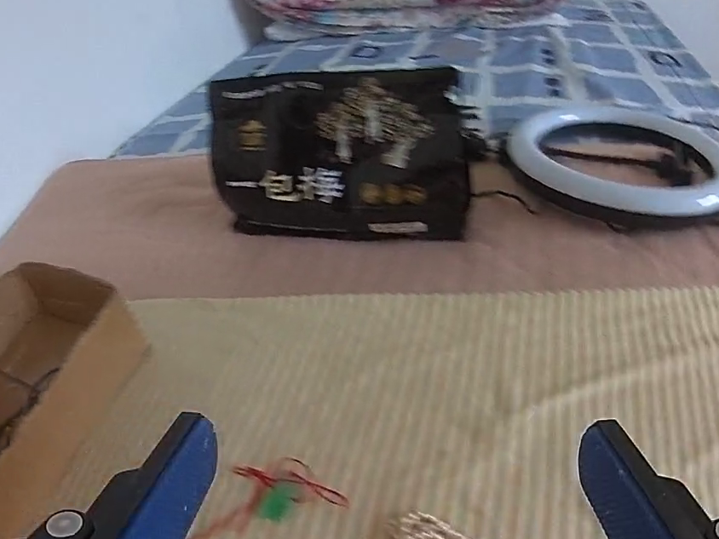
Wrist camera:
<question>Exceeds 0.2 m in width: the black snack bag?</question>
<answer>no</answer>
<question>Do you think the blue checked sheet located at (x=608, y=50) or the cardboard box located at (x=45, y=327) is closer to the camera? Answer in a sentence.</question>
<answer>Weighing the blue checked sheet against the cardboard box located at (x=45, y=327) for camera distance, the nearer is the cardboard box.</answer>
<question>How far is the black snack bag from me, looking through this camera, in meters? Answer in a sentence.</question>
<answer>The black snack bag is at a depth of 0.449 m.</answer>
